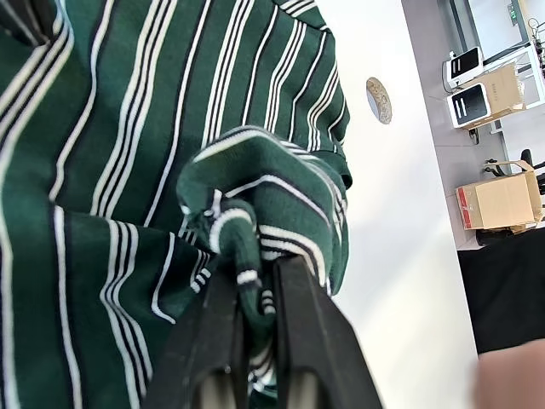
[request] How far is the point at (251, 292) from where the picture was taken?
[reply] Close to 7 cm.
[request] How far is the point at (232, 65) from where the picture was taken?
[reply] Close to 17 cm.
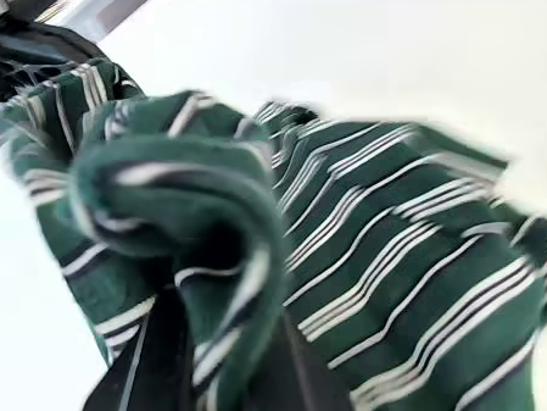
[request] How far is the point at (361, 220) from where the picture was taken?
[reply] Close to 18 cm.
[request] How far is the point at (24, 26) from where the picture was taken?
[reply] Close to 20 cm.
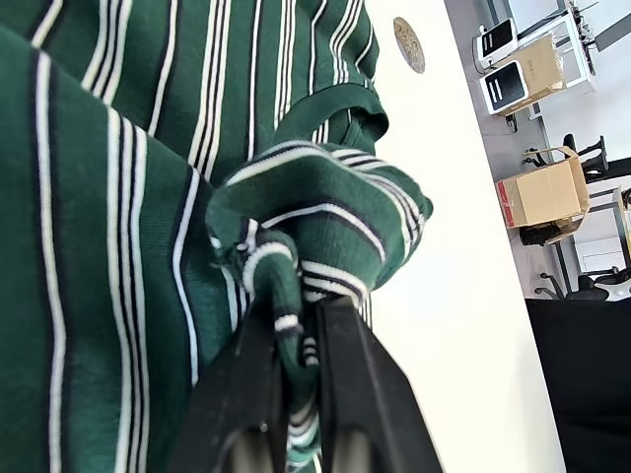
[request] How far is the point at (35, 150) from where the picture was taken?
[reply] Close to 7 cm.
[request] How far is the point at (30, 135) from where the picture was taken?
[reply] Close to 7 cm.
